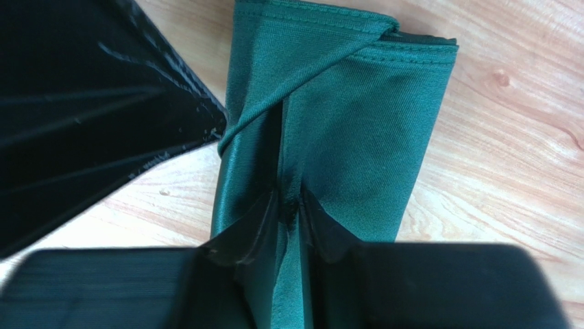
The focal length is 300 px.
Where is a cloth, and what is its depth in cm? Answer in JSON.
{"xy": [337, 81], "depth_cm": 12.4}
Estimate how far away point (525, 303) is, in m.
0.030
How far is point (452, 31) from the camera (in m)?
0.131
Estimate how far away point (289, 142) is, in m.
0.128
